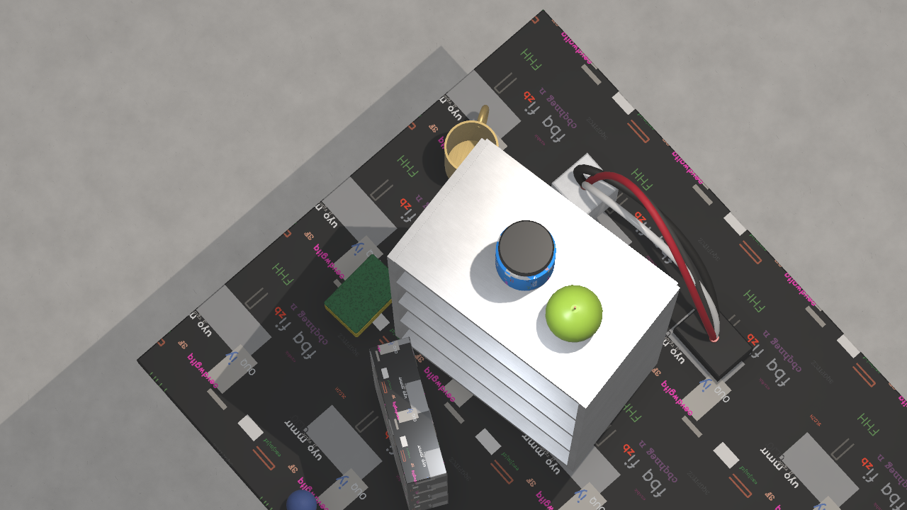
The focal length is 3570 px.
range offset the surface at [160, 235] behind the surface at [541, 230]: 153 cm
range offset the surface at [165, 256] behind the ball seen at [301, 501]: 98 cm
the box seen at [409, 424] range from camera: 474 cm
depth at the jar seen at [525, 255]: 443 cm
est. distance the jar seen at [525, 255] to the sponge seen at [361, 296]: 66 cm
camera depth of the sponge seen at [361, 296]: 504 cm
